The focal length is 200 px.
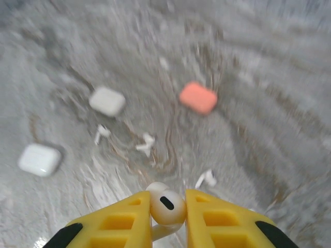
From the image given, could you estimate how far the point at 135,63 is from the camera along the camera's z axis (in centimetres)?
40.1

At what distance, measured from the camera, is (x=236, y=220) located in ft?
0.220

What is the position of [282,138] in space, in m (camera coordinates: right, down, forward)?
(0.177, 0.023, 0.305)

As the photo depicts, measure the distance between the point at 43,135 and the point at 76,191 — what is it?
0.403 feet

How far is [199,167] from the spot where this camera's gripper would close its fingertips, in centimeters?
21.0

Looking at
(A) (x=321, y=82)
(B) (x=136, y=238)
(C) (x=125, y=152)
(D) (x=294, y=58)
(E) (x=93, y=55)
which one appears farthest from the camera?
(E) (x=93, y=55)

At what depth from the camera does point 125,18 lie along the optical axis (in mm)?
469

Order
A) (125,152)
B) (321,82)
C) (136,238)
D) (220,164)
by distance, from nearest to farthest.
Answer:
(136,238), (220,164), (125,152), (321,82)

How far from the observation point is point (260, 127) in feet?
1.038

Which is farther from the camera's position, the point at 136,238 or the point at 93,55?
the point at 93,55

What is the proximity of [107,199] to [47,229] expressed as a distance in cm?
8.9

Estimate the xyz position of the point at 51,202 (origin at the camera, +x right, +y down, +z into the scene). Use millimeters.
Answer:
(-166, 114, 291)

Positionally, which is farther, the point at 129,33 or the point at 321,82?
the point at 129,33

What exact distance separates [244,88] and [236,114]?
0.057 metres

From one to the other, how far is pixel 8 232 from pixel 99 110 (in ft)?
0.694

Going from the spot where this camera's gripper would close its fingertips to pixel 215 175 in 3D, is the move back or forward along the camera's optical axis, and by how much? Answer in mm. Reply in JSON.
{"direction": "forward", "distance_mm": 195}

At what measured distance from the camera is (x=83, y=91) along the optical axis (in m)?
0.379

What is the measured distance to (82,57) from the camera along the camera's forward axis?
16.59 inches

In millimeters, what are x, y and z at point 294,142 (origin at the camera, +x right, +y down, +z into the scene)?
(192, 28, 301)

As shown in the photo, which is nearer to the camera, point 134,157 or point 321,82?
point 134,157

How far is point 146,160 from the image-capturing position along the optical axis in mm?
308

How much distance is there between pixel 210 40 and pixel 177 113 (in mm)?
183

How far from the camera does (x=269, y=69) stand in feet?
1.205

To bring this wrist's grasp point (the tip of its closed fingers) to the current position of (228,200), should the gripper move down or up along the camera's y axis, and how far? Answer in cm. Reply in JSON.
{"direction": "down", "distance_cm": 6.9}

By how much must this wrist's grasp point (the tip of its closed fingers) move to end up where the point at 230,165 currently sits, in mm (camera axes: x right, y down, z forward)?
(92, 25, 200)

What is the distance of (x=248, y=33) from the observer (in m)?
0.414
